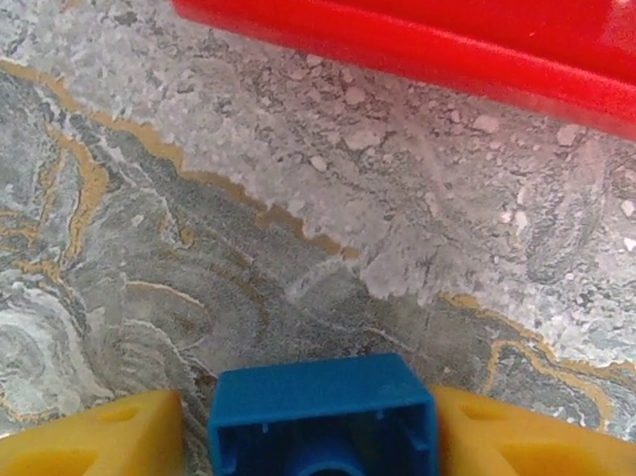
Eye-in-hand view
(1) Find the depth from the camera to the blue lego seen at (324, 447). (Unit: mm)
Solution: 78mm
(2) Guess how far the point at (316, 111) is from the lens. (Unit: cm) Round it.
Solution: 9cm
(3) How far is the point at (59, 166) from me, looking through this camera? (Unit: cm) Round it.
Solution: 9cm
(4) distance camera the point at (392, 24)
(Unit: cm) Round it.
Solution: 6cm
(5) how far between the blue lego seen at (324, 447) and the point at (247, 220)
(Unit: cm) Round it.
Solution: 4cm
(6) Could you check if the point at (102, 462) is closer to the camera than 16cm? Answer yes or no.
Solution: yes
